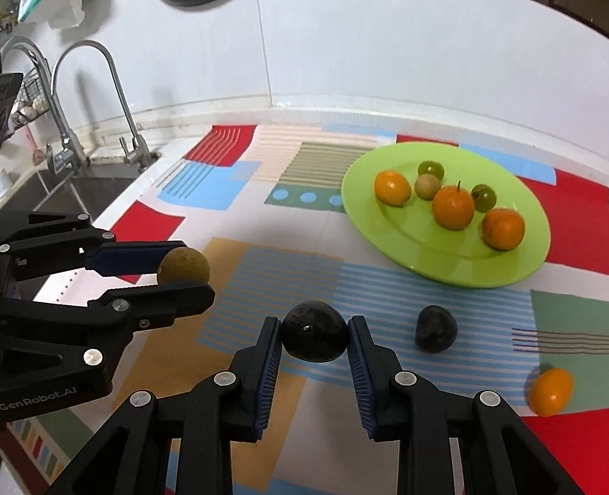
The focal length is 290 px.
Where along the depth axis is point (360, 152), counting from the camera (metres)? Answer: 0.338
What's the length of the vector from the green plate at (403, 249) to the curved tap at (115, 81) (metres)? Answer: 0.459
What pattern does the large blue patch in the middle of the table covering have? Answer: It has thin parallel stripes in lighter and darker blue.
In terms of distance to the camera, which is greater: point (344, 125) or point (203, 388)? Answer: point (344, 125)
Determine whether the green plate at (403, 249) or the curved tap at (115, 81) is closer to the camera. Answer: green plate
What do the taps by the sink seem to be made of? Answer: Shiny metal
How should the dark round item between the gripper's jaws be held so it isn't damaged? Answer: Gently, without squeezing hard
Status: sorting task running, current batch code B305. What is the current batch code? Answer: B305
